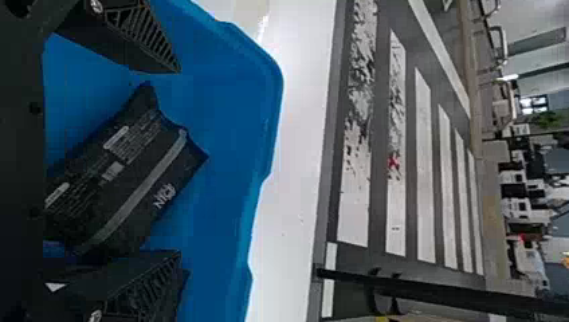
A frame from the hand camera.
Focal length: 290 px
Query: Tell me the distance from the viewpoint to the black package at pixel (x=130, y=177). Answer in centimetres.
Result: 22.3 centimetres
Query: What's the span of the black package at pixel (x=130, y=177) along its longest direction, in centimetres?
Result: 12.1 centimetres
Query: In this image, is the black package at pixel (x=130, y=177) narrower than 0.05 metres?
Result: no
